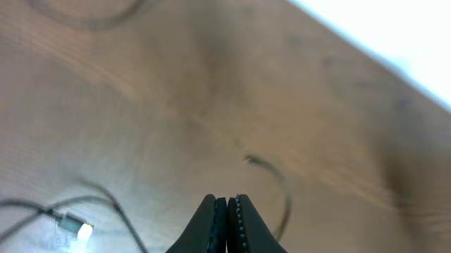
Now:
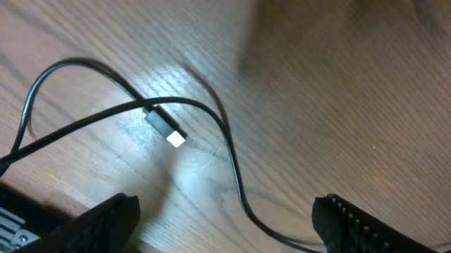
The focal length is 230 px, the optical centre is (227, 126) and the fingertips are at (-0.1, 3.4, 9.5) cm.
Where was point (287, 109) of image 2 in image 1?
[155, 185]
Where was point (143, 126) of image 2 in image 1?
[56, 234]
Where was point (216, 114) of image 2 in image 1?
[108, 200]
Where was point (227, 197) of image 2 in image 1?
out of view
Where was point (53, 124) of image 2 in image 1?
out of view
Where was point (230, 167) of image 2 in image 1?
[131, 238]
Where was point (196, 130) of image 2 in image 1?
[99, 219]
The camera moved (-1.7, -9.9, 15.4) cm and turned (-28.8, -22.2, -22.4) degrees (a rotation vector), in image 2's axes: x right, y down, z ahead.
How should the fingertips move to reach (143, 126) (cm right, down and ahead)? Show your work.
Match in image 1: (56, 234)
Lens distortion: small
Without the rotation = (56, 234) rotated by (28.8, 22.2, 22.4) degrees = (169, 63)
Disparity in y = 63 - 126 = -63 px
Pixels from centre = 63 - 126 = -63 px
Depth = (focal length * move down - pixels from centre * move ahead) / disparity = (230 * (-9.9) - (-63) * 15.4) / (-63) = (-2277 - (-970.2)) / (-63) = -1306.8 / (-63) = 20.7 cm
Right of the camera = (x - centre x) * depth / focal length = (143 - 227) * 20.7 / 230 = -7.6 cm
Down from the camera = (y - centre y) * depth / focal length = (126 - 126) * 20.7 / 230 = 0.0 cm
From the fingertips = (right, down, depth) - fingertips = (-7.6, 0.0, 20.7) - (-0.1, 3.4, 9.5) = (-7.5, -3.4, 11.2) cm
Would the fingertips close on that exact spot? no
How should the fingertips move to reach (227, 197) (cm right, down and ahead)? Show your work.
Match in image 1: out of view, so can't triangulate
Depth by eye ~ 23.9 cm
Right of the camera = (x - centre x) * depth / focal length = (227 - 227) * 23.9 / 230 = 0.0 cm
Down from the camera = (y - centre y) * depth / focal length = (197 - 126) * 23.9 / 230 = 7.4 cm
From the fingertips = (right, down, depth) - fingertips = (0.0, 7.4, 23.9) - (-0.1, 3.4, 9.5) = (0.1, 4.0, 14.4) cm
Would the fingertips close on that exact spot? no
